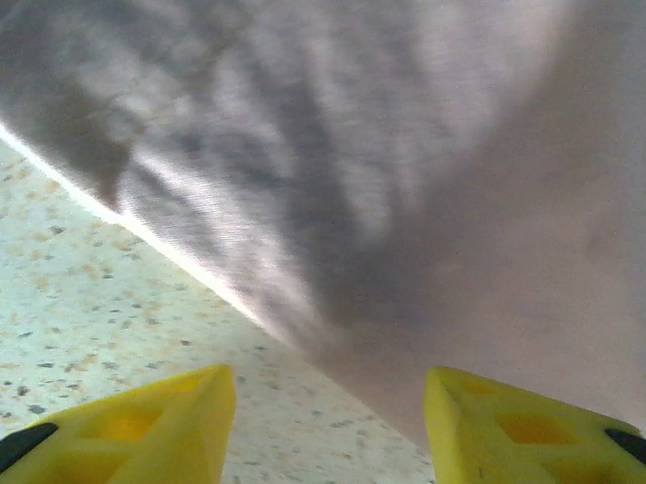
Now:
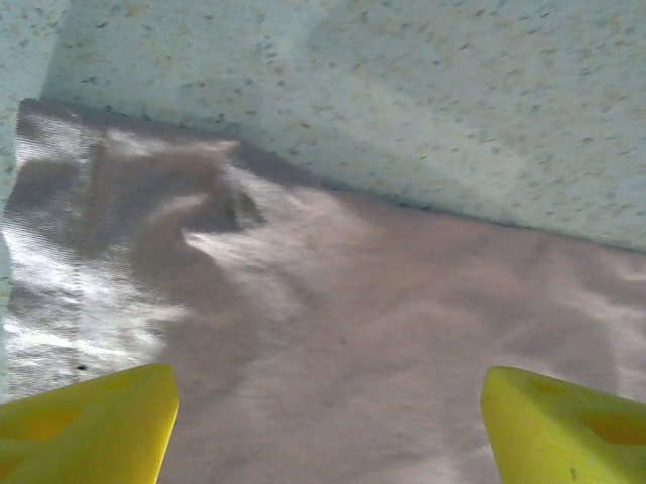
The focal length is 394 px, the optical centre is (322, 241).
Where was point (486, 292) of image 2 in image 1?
out of view
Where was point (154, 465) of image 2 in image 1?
on the gripper
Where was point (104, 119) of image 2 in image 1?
out of view
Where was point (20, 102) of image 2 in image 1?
out of view
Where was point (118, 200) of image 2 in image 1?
out of view
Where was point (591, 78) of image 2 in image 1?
out of view
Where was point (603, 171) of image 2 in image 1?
out of view
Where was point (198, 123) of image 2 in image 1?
out of view
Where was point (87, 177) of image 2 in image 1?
out of view
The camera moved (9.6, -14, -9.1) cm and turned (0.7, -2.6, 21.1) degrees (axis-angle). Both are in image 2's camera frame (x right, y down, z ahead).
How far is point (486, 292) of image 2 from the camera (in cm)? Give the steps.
Same point in image 1: out of view, so can't triangulate
Estimated depth ≈ 20.2 cm
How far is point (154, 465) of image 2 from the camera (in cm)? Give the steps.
Same point in image 1: it moves with the camera, so can't triangulate
Estimated depth ≈ 8.4 cm
